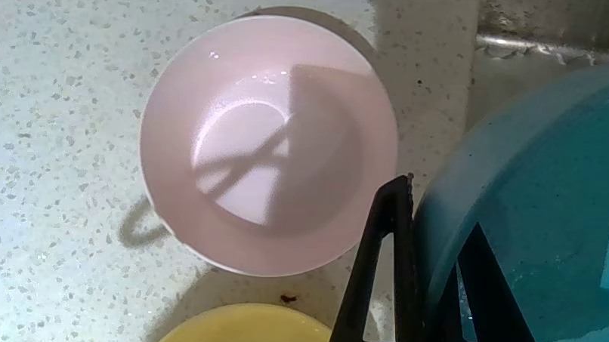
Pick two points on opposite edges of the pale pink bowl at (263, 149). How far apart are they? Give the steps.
True size: about 12.1 cm
Endpoints: (204, 257), (329, 31)
Size in the image = sqrt((329 - 204)^2 + (257 - 31)^2) = 258 px
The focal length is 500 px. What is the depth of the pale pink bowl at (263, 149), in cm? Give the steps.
Depth = focal length * true size / size in the image = 500 * 12.1 / 258 = 23.4 cm
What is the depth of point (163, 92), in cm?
21.7
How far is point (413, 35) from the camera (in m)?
0.273
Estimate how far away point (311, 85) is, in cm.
25.5
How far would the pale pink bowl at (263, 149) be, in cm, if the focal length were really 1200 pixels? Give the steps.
Depth = focal length * true size / size in the image = 1200 * 12.1 / 258 = 56.3 cm
